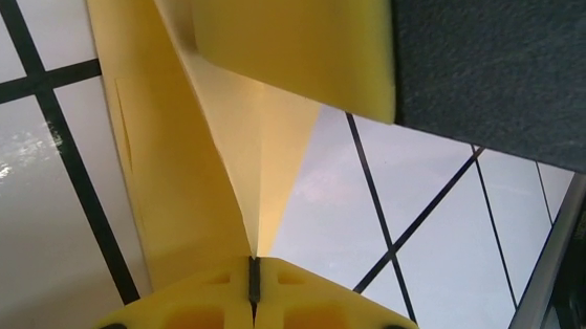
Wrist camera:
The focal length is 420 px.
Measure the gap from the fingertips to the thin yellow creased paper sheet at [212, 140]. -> 1.5 inches
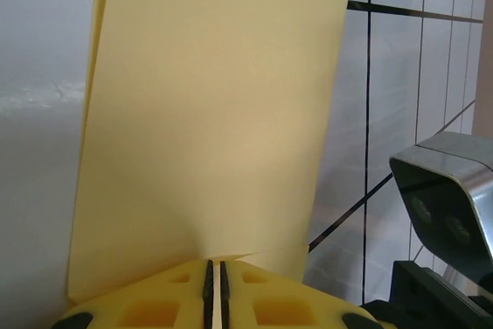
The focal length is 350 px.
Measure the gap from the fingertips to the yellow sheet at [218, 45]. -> 2.5 inches
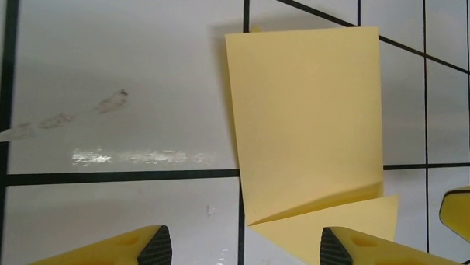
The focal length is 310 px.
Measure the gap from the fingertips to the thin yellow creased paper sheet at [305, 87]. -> 3.8 inches
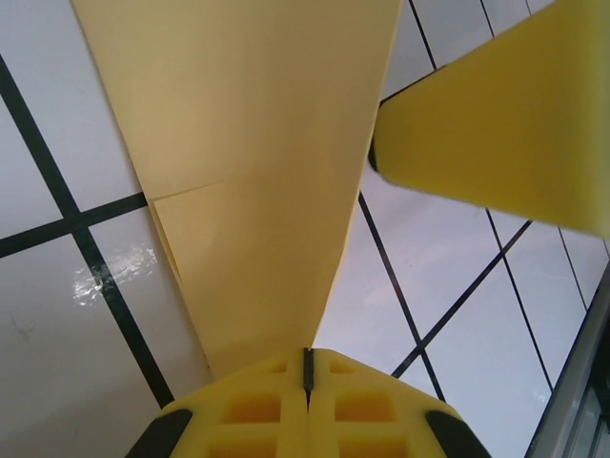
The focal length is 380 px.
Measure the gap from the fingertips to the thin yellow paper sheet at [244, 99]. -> 3.5 inches
